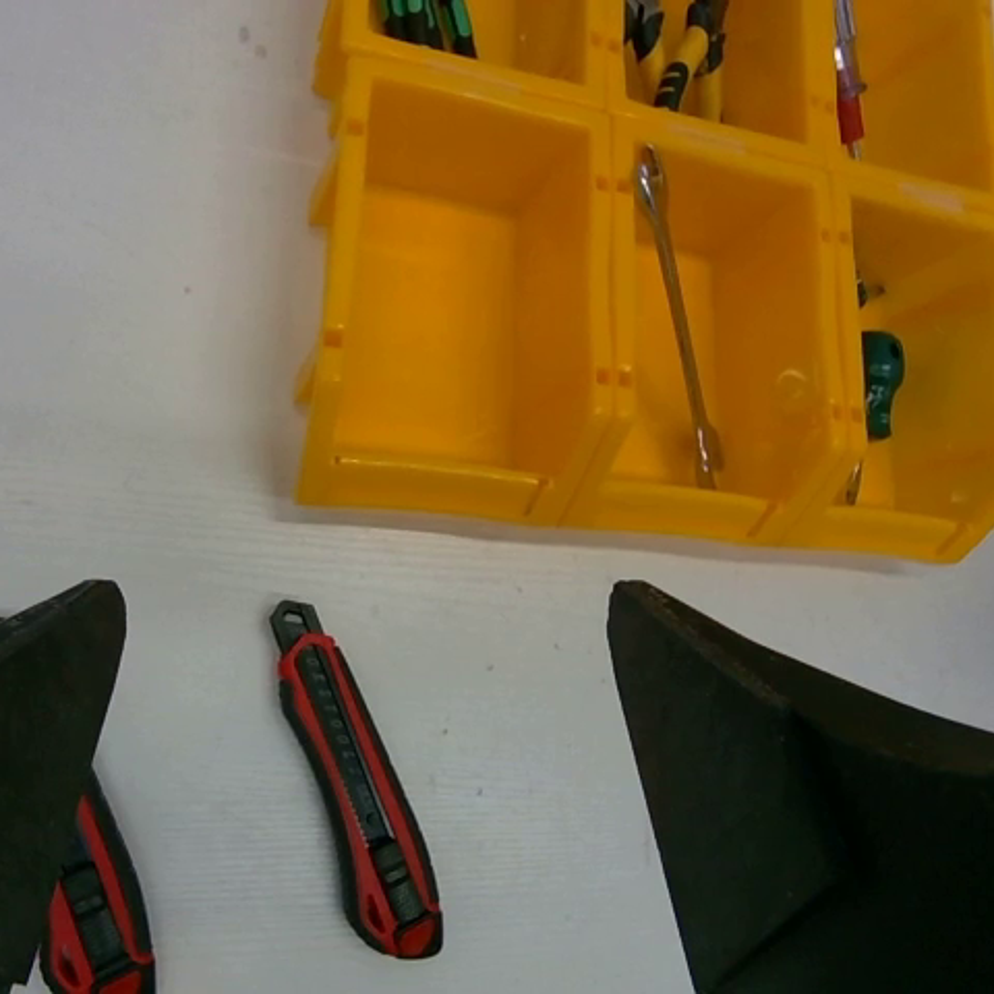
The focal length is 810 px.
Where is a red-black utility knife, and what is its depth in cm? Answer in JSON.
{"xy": [392, 901], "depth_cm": 33.0}
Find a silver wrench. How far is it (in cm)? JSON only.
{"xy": [653, 195], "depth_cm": 37.7}
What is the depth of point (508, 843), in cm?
36.7
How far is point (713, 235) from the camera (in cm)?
42.4
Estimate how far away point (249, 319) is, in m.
0.370
